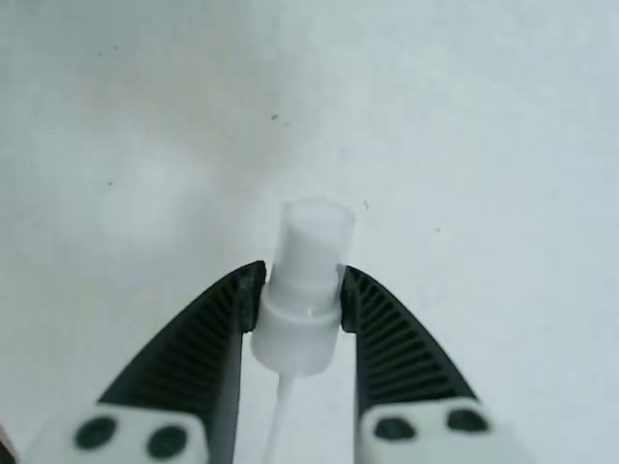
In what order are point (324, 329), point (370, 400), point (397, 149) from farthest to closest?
point (397, 149) → point (324, 329) → point (370, 400)

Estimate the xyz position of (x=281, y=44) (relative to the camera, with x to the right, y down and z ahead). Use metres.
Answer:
(-0.010, -0.067, 0.157)

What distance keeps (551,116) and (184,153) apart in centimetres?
14.5

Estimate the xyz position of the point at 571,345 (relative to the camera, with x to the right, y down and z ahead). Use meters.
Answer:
(0.130, 0.056, 0.216)

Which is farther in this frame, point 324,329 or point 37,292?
point 37,292

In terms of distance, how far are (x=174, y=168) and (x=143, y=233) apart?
0.031 meters

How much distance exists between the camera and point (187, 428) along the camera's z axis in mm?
73

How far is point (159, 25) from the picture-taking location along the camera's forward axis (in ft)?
0.503

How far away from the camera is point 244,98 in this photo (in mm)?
164

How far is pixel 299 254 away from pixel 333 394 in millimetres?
125

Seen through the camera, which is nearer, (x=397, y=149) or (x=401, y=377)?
(x=401, y=377)

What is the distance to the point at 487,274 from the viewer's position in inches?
7.79

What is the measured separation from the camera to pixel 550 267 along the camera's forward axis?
198 mm

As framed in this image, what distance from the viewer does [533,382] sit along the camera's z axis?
8.76 inches

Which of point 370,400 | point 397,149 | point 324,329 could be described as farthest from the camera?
point 397,149

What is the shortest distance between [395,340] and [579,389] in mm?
183

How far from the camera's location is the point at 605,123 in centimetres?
17.5

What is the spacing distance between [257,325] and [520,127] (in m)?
0.129

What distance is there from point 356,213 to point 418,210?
0.027 meters

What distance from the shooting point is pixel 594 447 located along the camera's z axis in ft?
0.795

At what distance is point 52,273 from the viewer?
0.188 meters

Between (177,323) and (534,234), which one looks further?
(534,234)

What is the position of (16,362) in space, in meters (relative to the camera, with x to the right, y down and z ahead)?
(-0.134, 0.060, 0.203)
